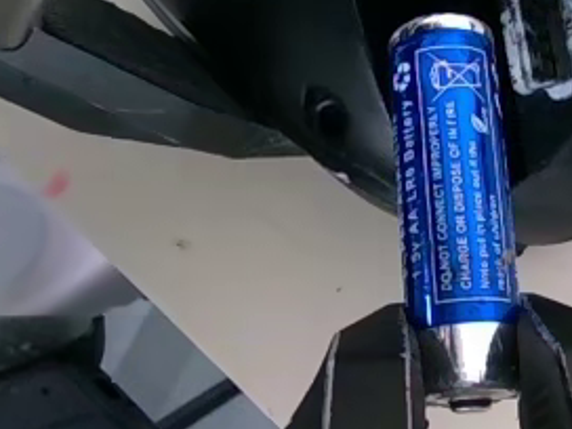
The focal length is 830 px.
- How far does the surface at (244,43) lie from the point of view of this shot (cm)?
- 13.0 cm
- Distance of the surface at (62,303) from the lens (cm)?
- 36.5 cm
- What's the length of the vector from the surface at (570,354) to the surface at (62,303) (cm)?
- 31.5 cm
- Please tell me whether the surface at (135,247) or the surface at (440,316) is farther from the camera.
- The surface at (135,247)
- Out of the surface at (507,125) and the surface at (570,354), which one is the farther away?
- The surface at (507,125)
